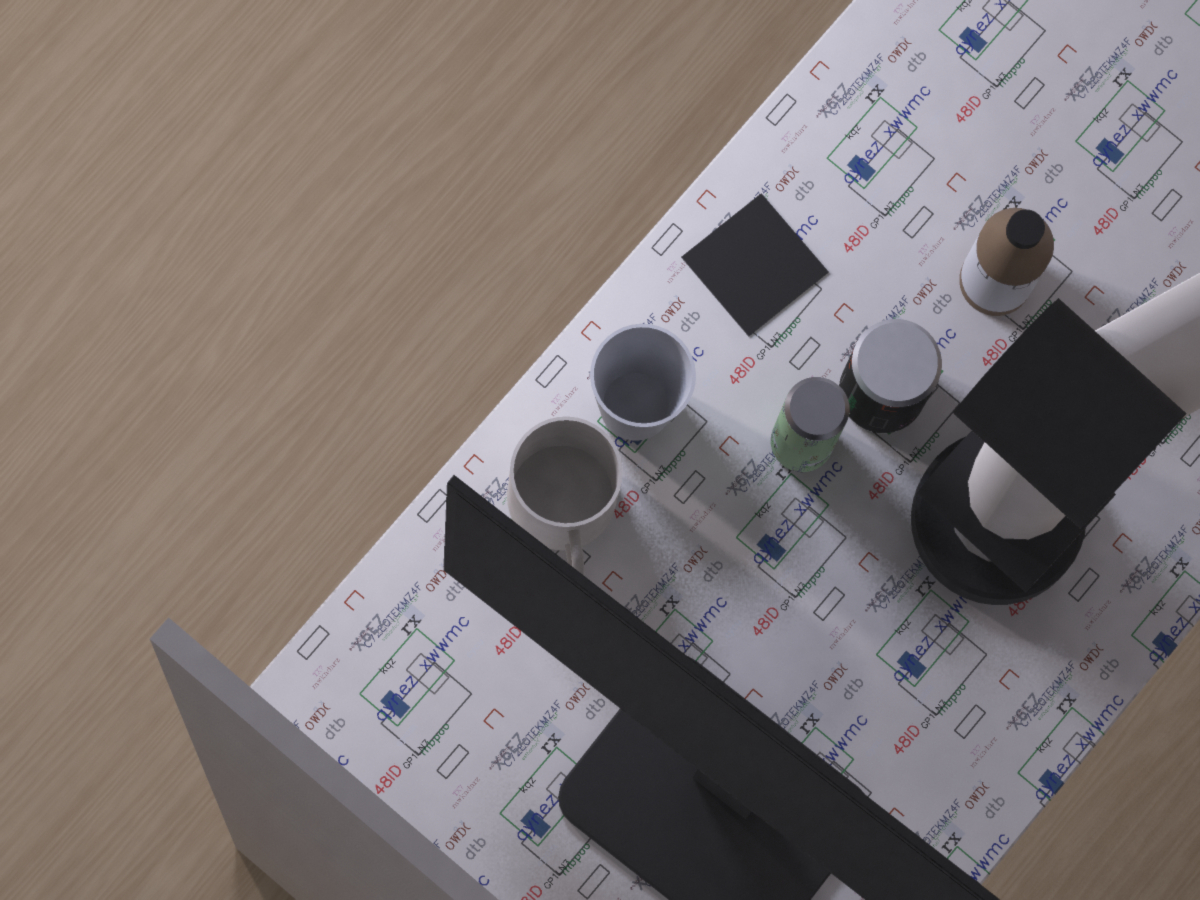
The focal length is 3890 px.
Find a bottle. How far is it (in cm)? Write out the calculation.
Position in the image: (1006, 261)
Edge pixels: (974, 242), (1038, 279)
Size in pixels = sqrt((1038 - 974)**2 + (279 - 242)**2) = 74 px
True size ~ 6.1 cm
Depth = focal length * true size / size in pixels = 3890 * 6.1 / 74 = 320.7 cm
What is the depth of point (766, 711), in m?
3.227
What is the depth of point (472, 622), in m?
3.232
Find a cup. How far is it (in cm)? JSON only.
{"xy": [641, 380], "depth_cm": 327.7}
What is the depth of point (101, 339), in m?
4.132
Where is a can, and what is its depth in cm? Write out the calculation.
Position in the image: (809, 424)
Edge pixels: (781, 410), (837, 438)
Size in pixels = sqrt((837 - 781)**2 + (438 - 410)**2) = 63 px
True size ~ 5.1 cm
Depth = focal length * true size / size in pixels = 3890 * 5.1 / 63 = 314.9 cm
